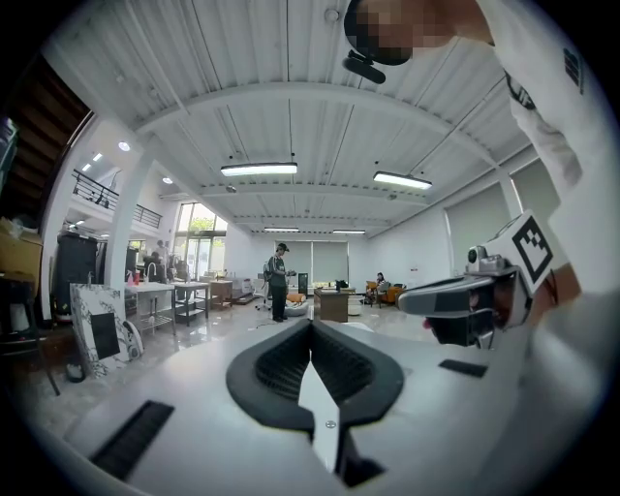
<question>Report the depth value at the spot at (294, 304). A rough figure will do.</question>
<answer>369 cm</answer>
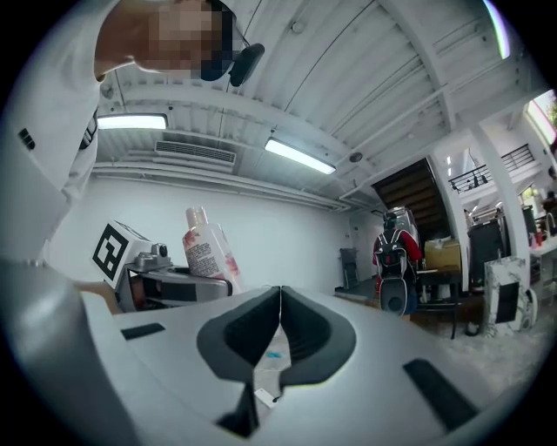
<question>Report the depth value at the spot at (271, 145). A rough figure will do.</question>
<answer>152 cm</answer>
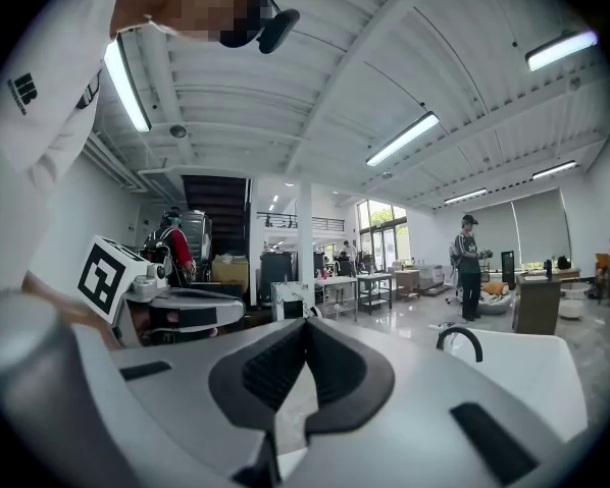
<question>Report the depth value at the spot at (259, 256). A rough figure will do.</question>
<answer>288 cm</answer>
